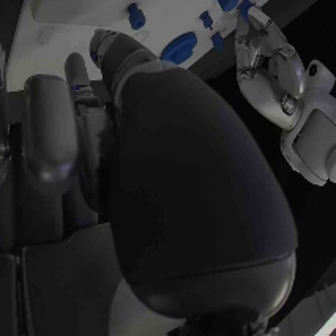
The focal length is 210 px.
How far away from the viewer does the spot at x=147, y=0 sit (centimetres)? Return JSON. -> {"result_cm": 14.6}
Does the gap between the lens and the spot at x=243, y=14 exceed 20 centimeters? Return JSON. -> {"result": true}
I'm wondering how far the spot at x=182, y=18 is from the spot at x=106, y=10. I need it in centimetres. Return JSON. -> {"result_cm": 12.8}
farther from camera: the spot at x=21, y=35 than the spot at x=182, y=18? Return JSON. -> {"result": false}
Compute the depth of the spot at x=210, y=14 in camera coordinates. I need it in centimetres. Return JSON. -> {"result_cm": 26.5}
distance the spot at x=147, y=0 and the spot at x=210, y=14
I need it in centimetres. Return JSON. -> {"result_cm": 15.6}
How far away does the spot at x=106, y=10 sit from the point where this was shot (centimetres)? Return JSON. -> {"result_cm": 13.0}
